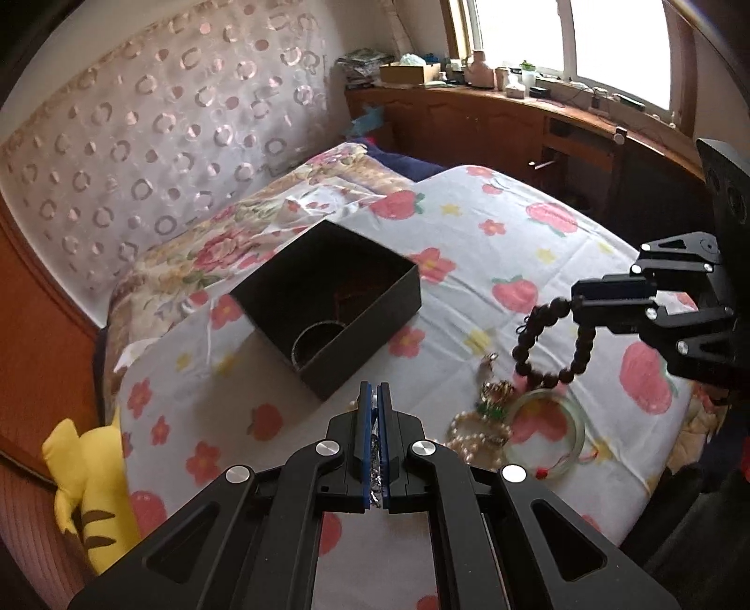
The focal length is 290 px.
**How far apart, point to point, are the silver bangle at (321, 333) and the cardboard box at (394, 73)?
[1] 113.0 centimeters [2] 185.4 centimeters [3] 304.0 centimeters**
[2]

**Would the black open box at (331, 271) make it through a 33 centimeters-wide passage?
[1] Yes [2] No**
[1]

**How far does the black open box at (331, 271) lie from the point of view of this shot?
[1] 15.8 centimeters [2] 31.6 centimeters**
[2]

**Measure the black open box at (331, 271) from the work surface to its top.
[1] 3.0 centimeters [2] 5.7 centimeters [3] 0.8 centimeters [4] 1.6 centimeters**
[2]

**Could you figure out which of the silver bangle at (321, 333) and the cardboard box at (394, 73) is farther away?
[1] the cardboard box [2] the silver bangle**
[1]

